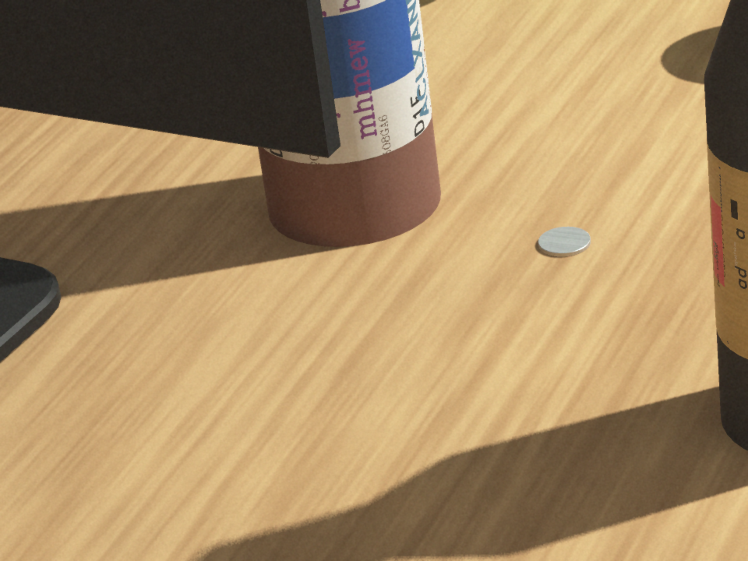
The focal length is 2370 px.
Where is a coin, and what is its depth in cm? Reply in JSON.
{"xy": [564, 241], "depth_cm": 98.1}
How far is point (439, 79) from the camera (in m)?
1.13
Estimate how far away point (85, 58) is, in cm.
80.4
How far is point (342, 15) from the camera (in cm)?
94.8
